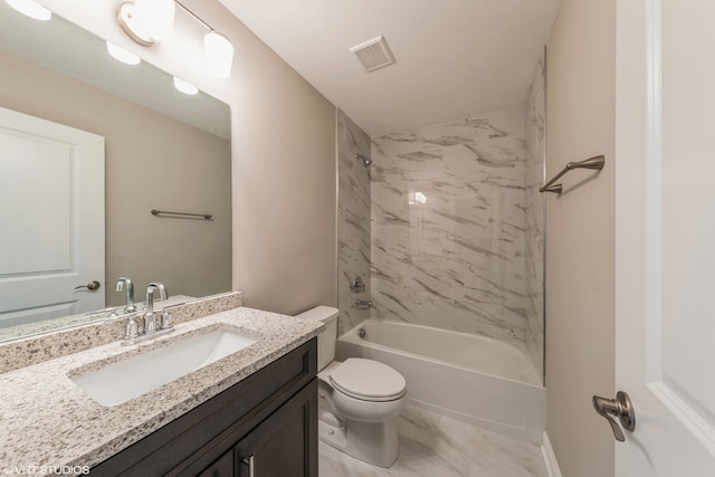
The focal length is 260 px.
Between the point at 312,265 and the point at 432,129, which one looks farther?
the point at 432,129

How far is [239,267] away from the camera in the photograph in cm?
138

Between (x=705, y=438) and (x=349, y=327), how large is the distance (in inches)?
87.7

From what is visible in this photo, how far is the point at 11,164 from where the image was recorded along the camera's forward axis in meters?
0.73

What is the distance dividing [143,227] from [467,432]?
2146 mm

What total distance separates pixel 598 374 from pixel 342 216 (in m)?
1.86

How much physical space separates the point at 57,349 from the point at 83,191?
0.49m

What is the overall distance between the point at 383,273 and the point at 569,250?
1.82m

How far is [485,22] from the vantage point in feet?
4.45

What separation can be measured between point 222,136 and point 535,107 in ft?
6.68

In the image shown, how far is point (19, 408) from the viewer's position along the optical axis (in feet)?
1.79

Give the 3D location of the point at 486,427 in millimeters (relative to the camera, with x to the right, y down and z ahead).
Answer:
(854, 1249, 1711)

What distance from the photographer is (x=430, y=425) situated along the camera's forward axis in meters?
1.75

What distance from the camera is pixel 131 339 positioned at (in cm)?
88

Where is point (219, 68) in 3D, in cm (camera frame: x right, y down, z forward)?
(-64, -78, 119)

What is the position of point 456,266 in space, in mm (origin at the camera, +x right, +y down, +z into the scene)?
(955, 270, 2496)

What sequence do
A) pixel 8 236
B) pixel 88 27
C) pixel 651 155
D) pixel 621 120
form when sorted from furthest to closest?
pixel 88 27
pixel 8 236
pixel 621 120
pixel 651 155

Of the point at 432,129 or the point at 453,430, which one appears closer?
the point at 453,430

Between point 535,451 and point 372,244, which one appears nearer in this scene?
point 535,451

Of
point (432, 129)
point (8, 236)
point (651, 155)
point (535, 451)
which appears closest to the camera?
point (651, 155)

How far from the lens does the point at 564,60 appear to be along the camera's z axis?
120 cm

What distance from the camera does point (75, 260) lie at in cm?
85

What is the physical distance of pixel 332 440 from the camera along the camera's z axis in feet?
5.23
